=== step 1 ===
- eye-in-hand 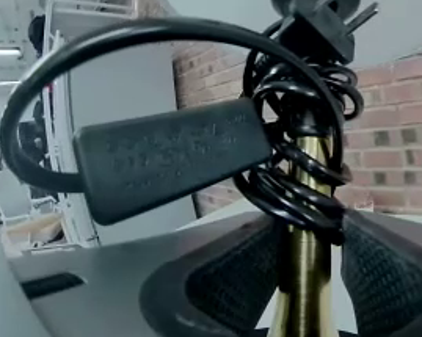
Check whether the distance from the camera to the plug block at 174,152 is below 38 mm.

No.

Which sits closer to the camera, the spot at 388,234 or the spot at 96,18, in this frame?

The nearer one is the spot at 388,234.

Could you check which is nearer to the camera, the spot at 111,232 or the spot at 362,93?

The spot at 362,93 is nearer the lens.

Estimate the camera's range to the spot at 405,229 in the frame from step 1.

Approximately 69 mm.

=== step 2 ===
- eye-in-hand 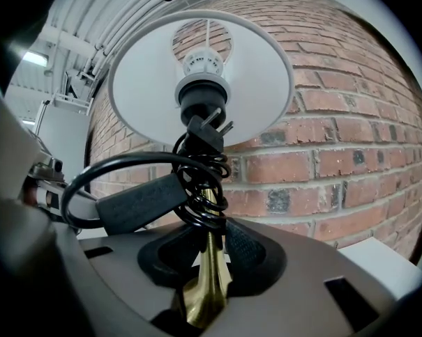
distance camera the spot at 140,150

The depth is 294 mm.

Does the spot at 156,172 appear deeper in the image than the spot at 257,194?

Yes.

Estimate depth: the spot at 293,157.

145 mm or so.

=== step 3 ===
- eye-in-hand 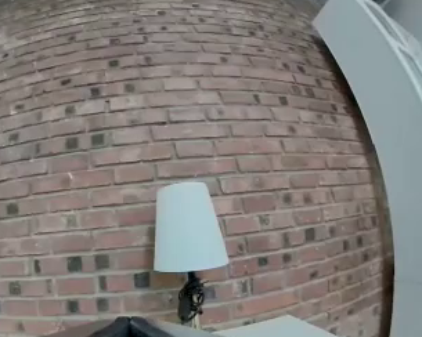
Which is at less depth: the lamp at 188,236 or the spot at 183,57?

The lamp at 188,236 is the nearer one.

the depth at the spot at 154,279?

Around 479 mm.

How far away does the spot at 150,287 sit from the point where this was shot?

I'd say 468 mm.

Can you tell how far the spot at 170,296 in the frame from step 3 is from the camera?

The spot at 170,296 in the frame from step 3 sits about 480 mm away.

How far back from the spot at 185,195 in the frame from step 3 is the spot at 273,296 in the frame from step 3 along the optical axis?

Looks like 163 mm.

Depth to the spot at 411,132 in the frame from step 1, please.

It's roughly 445 mm from the lens.

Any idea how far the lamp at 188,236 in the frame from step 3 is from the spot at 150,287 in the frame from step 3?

Close to 226 mm.

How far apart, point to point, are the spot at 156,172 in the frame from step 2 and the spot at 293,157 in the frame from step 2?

I get 302 mm.

